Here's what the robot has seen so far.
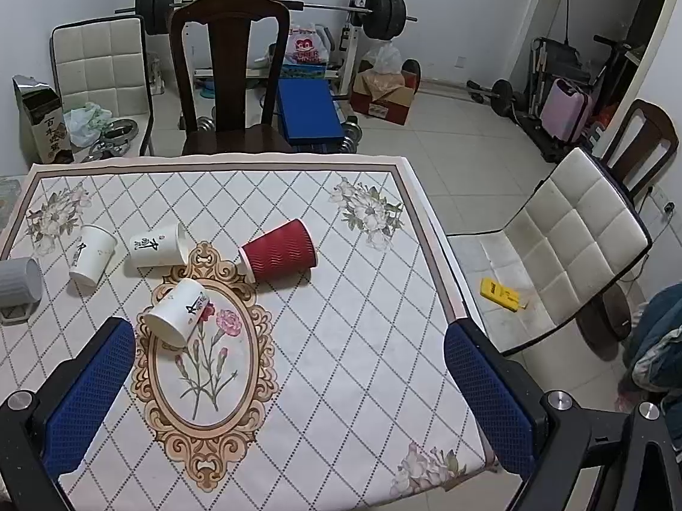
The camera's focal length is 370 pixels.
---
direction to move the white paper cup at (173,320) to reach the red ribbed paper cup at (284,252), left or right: right
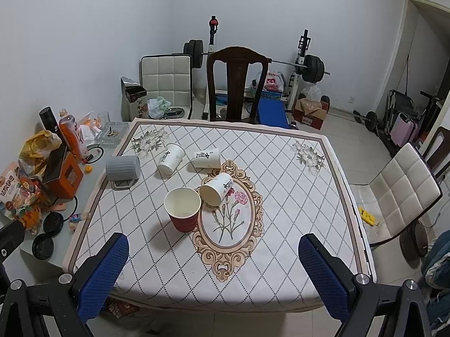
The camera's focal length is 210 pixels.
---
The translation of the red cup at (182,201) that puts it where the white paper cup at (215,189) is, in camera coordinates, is 8 cm to the right, 3 cm up and 7 cm forward.
